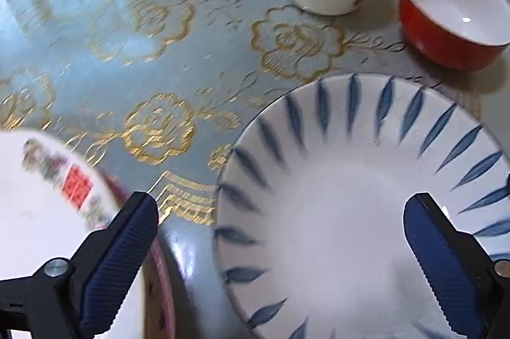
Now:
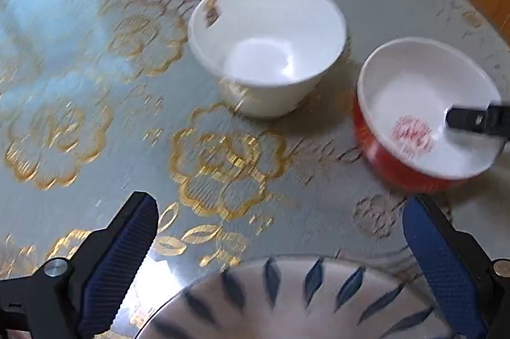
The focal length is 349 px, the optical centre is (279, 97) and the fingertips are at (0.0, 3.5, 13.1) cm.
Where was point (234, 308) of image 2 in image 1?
[319, 129]
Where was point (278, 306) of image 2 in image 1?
[354, 132]
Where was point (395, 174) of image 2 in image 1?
[439, 50]
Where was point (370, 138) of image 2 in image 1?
[419, 23]
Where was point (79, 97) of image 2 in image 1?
out of view
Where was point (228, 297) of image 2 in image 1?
[317, 113]
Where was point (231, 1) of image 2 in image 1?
out of view
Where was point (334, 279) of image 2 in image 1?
[402, 98]
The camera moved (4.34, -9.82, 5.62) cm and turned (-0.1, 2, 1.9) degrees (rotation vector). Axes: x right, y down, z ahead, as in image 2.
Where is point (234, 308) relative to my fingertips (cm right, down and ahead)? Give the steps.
Match in image 1: (319, 129)
Lens distortion: too large to triangulate
Depth by eye ≈ 16.9 cm
Right of the camera ≈ -2.6 cm
Down from the camera ≈ 11.9 cm
Offset = (right, down, depth) − fingertips = (-2.6, 11.9, 16.9) − (0.0, 3.5, 13.1) = (-2.6, 8.4, 3.8) cm
Would closing now pinch that exact spot? no
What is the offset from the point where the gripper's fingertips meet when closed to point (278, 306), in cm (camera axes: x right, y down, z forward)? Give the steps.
Match in image 1: (354, 132)
Lens distortion: too large to triangulate
Depth by eye ≈ 17.9 cm
Right of the camera ≈ -0.1 cm
Down from the camera ≈ 12.3 cm
Offset = (right, down, depth) − fingertips = (-0.1, 12.3, 17.9) − (0.0, 3.5, 13.1) = (-0.1, 8.8, 4.8) cm
Would closing now pinch that exact spot? no
